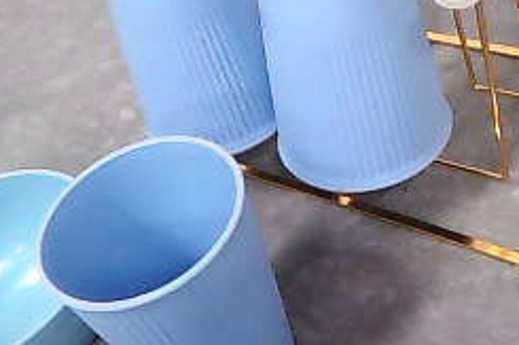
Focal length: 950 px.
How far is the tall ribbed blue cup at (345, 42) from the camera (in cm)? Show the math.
Physical span ≈ 6.5 cm
Endpoints: (267, 55), (422, 30)
Span in pixels = sqrt((422 - 267)^2 + (55 - 30)^2) = 157 px
Distance = focal length * physical span / span in pixels = 950 * 6.5 / 157 = 39.3 cm
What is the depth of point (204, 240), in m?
0.403
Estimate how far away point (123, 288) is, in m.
0.393
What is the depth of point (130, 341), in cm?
34.6
